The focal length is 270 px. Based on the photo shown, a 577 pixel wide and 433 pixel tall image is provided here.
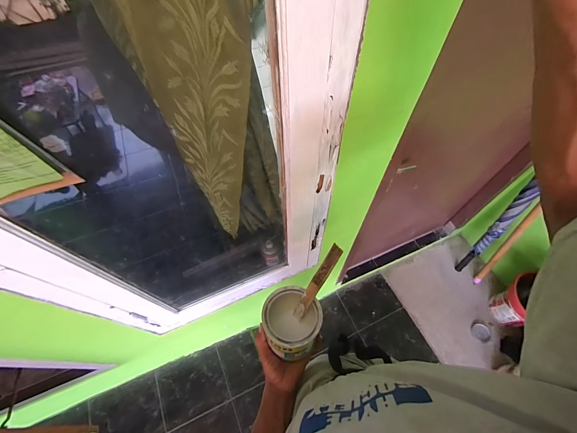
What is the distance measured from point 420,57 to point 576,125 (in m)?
0.249

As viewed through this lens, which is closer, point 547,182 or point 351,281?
point 547,182

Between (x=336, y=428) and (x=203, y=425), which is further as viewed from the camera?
(x=203, y=425)

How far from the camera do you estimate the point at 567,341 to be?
219mm

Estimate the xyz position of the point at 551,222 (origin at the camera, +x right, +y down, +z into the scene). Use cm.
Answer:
(28.2, 0.7, 29.1)

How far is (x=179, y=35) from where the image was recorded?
32.4 centimetres

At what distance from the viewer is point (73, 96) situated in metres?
2.042

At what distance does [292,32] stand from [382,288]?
59.23 inches

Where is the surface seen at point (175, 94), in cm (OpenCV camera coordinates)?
(-15.4, -16.7, 37.2)

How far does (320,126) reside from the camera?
0.424 meters

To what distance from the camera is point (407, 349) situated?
4.630 feet

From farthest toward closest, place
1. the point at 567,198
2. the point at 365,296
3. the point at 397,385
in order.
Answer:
the point at 365,296, the point at 397,385, the point at 567,198

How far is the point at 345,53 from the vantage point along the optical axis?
33.6cm

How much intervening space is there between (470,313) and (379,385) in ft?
4.958

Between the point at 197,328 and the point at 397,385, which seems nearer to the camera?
the point at 397,385

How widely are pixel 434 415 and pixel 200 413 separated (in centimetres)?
137.7

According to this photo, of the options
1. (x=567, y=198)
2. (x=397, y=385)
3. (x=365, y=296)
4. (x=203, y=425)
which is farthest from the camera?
(x=365, y=296)

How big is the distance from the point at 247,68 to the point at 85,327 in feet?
4.360

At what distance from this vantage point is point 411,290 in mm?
1551

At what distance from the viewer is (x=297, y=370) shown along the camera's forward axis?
520 mm

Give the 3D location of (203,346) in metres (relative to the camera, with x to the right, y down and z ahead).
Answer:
(-0.428, 0.658, 1.372)

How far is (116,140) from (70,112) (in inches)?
14.38

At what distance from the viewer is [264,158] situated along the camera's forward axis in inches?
24.39
